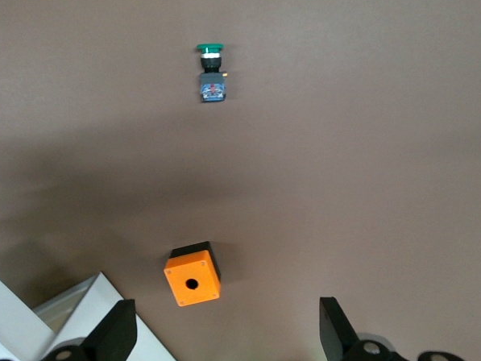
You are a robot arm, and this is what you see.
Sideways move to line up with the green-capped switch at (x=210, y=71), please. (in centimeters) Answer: left: 4.0 cm
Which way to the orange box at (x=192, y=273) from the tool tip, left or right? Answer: left
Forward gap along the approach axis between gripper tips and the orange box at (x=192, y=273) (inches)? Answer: roughly 13.1 in
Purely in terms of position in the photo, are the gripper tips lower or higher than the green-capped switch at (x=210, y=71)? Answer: lower
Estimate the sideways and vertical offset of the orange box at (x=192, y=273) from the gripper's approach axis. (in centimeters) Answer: left: 7.8 cm, down: 11.7 cm
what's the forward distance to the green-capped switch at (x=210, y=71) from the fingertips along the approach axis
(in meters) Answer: roughly 0.306 m
